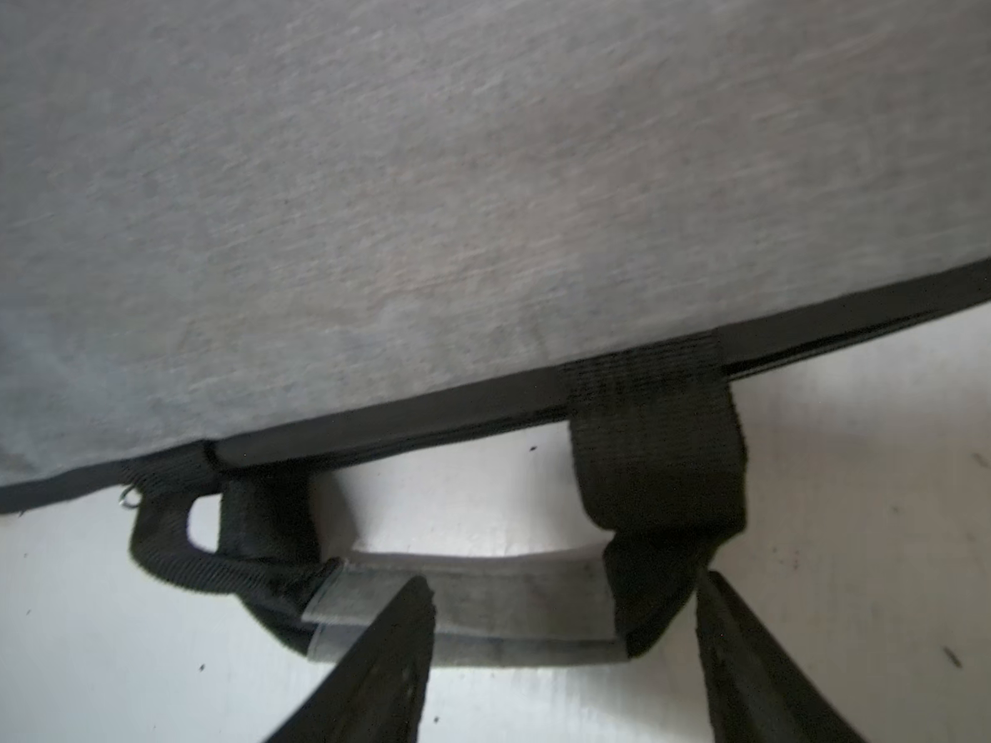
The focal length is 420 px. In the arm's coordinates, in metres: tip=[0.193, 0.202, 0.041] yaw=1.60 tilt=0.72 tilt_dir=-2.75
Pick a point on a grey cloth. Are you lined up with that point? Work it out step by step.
Grey cloth: at (302, 205)
Where the gripper would land if lowered vertically: (587, 562)
Gap right in the image ≈ -0.059 m
Gap up in the image ≈ 0.090 m
Image right, in the arm's axes = (cos(yaw), sin(yaw)) = (cos(1.60), sin(1.60)) = (-0.029, 1.000)
Image up, in the arm's axes = (-sin(yaw), cos(yaw)) = (-1.000, -0.029)
Move = gap right · image right + gap up · image up = -0.059 · (-0.029, 1.000) + 0.090 · (-1.000, -0.029) = (-0.088, -0.062) m
Target = tip + move = (0.193, 0.202) + (-0.088, -0.062) = (0.105, 0.140) m
Length of the move = √((-0.088)² + (-0.062)²) = 0.108 m
Lined up (within 0.02 m)? 0.108 ≥ 0.02, so no
